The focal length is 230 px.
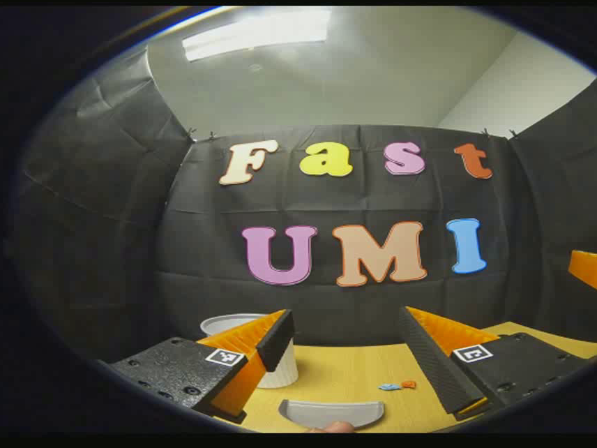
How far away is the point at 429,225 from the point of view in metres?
0.55

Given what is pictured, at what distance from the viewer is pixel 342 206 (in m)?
0.61

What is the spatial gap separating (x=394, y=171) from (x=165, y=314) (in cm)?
97.0

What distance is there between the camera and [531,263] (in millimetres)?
462

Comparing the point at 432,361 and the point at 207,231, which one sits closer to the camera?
the point at 432,361

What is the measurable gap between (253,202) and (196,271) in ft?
1.03

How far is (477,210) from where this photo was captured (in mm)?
533

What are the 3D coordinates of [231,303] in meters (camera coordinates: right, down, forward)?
(-0.212, 0.268, 0.621)

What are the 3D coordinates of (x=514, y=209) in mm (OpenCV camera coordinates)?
(740, -59, 502)

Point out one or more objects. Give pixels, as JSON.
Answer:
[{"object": "desktop", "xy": [343, 373]}]

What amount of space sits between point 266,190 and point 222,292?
37.6cm

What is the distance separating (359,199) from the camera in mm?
611

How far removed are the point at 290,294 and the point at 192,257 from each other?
346 mm

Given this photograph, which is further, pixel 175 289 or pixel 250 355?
pixel 175 289

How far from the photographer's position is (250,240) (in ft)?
2.08

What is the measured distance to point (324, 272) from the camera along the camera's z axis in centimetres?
58.2

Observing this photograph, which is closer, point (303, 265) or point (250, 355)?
point (250, 355)

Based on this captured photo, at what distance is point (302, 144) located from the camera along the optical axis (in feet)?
2.26
